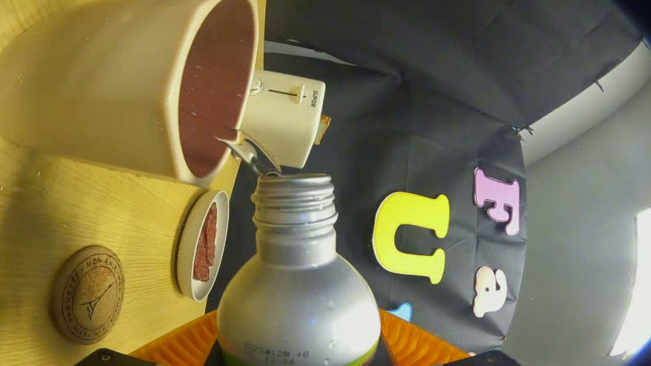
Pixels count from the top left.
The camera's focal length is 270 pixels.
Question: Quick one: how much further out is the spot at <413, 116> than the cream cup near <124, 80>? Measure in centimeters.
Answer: 90.1 cm

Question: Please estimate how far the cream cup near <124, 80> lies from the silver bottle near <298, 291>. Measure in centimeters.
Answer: 8.4 cm

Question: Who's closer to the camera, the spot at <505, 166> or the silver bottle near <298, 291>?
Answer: The silver bottle near <298, 291>

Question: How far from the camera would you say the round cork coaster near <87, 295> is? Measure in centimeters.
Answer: 11.5 cm

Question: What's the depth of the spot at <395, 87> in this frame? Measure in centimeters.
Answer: 97.3 cm

